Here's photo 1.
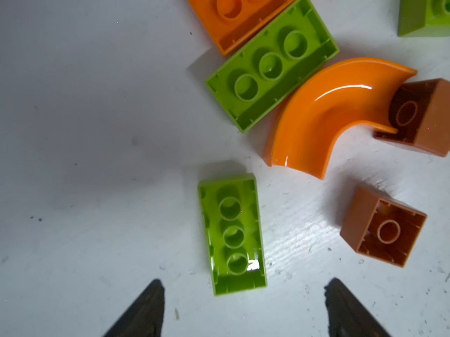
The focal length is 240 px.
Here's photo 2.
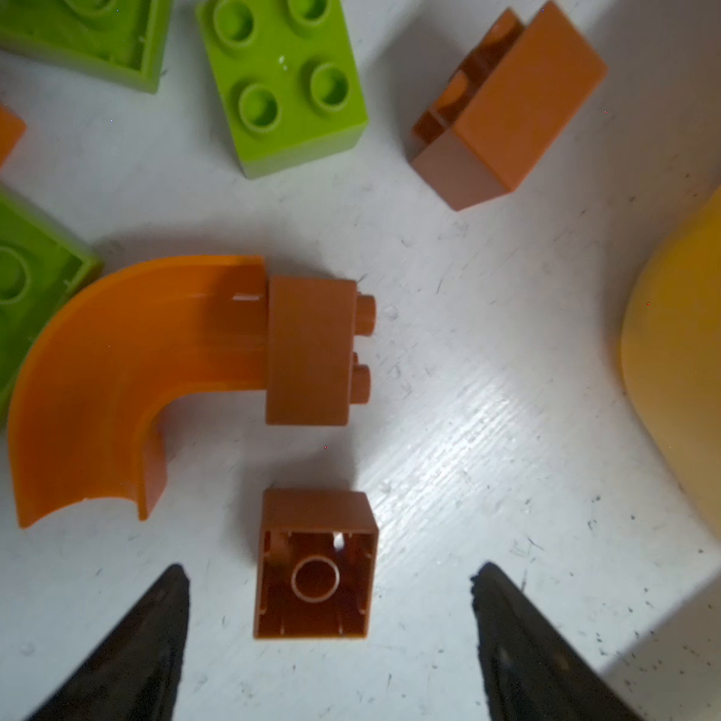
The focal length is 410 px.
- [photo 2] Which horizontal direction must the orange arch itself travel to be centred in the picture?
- right
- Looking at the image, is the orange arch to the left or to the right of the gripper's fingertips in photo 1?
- right
